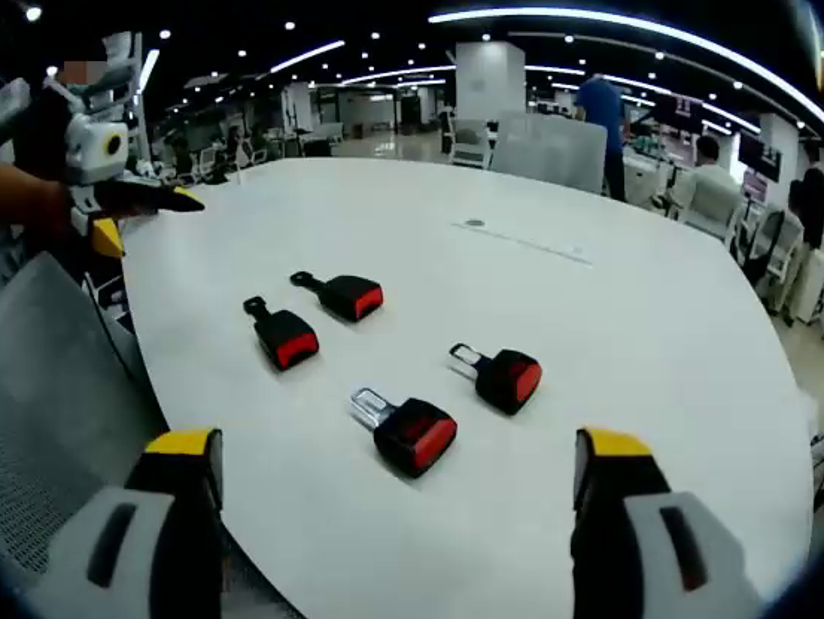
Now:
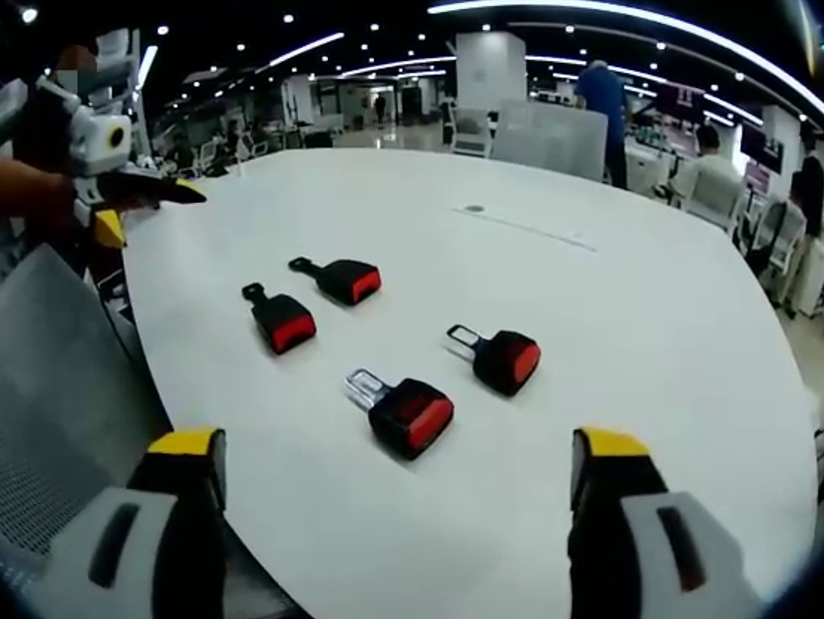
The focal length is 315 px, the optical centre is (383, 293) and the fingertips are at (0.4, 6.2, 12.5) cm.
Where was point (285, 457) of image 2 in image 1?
[290, 474]
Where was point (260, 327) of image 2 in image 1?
[262, 343]
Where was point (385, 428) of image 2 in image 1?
[390, 448]
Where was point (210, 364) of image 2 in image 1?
[212, 379]
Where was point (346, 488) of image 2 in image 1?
[351, 506]
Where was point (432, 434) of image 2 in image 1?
[436, 454]
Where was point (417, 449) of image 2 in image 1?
[422, 468]
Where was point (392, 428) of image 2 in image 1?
[397, 448]
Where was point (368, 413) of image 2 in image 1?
[373, 433]
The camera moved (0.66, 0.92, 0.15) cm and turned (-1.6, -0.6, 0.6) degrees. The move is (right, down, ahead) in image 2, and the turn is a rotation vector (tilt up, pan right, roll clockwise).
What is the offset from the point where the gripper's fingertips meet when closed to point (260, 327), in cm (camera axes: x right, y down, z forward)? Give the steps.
Same point in image 1: (262, 343)
Lens distortion: small
Corrected for the turn = (262, 343) rotated by (1.6, 0.6, -0.6) degrees = (267, 335)
Parallax in y = 335 - 327 = 8 px, too small to triangulate
Depth by eye: about 30.0 cm
Right of the camera: about -12.5 cm
Down from the camera: about 3.4 cm
Offset = (right, down, depth) - fingertips = (-12.5, 3.4, 30.0) - (0.4, 6.2, 12.5) = (-12.9, -2.8, 17.5) cm
Between the fingers? no
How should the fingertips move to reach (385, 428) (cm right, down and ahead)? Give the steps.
Same point in image 1: (390, 448)
Lens distortion: small
Corrected for the turn = (390, 448) rotated by (1.6, 0.6, -0.6) degrees = (395, 437)
Parallax in x = 395 - 385 = 10 px
Pixels from centre = 395 - 383 = 12 px
Depth = (focal length * move right - pixels from centre * move ahead) / parallax = (315 * 0.66 - 12 * 0.15) / 10 = (207.9 - 1.8) / 10 = 206.1 / 10 = 20.6 cm
Right of the camera: about 0.1 cm
Down from the camera: about 9.4 cm
Offset = (right, down, depth) - fingertips = (0.1, 9.4, 20.6) - (0.4, 6.2, 12.5) = (-0.3, 3.2, 8.1) cm
Between the fingers? no
